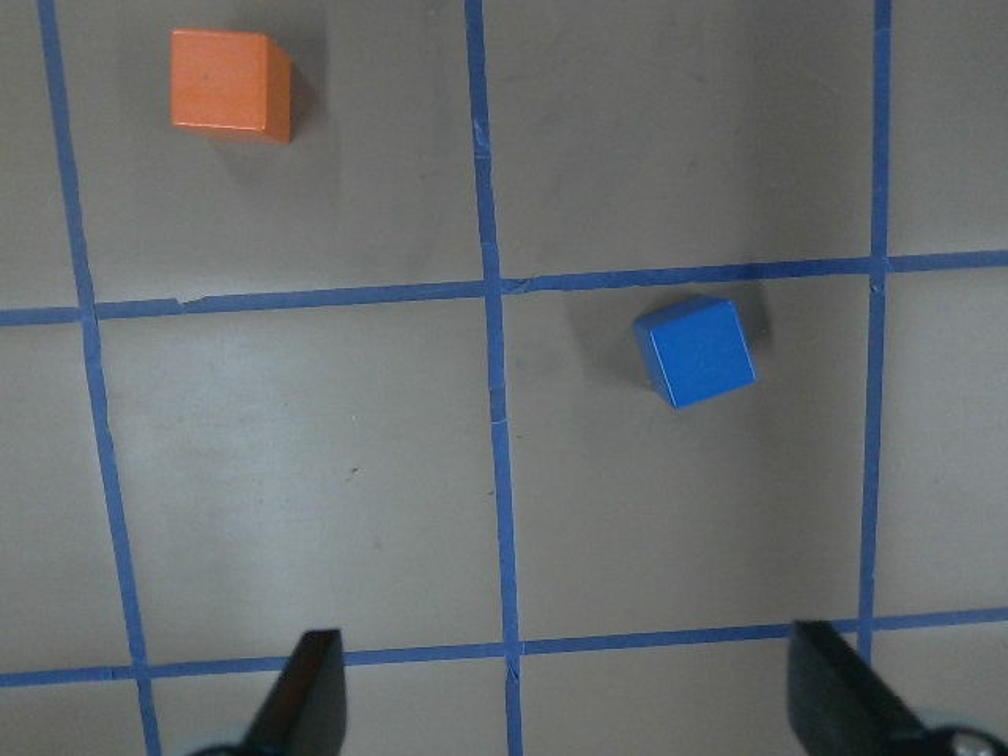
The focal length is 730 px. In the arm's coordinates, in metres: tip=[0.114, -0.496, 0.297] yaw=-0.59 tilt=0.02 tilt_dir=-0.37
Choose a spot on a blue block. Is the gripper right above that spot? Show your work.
Blue block: at (698, 361)
Where the gripper would land: (517, 419)
Gap right in the picture ≈ 0.099 m
Gap up in the picture ≈ 0.040 m
Picture right, in the arm's axes = (cos(yaw), sin(yaw)) = (cos(-0.59), sin(-0.59)) = (0.831, -0.556)
Picture up, in the arm's axes = (-sin(yaw), cos(yaw)) = (0.556, 0.831)
Move = gap right × picture right + gap up × picture up = 0.099 × (0.831, -0.556) + 0.040 × (0.556, 0.831) = (0.105, -0.022) m
New position = tip + move = (0.114, -0.496) + (0.105, -0.022) = (0.219, -0.518) m
Distance to move = √(0.105² + (-0.022)²) = 0.107 m
Lined up (within 0.02 m)? 0.107 ≥ 0.02, so no
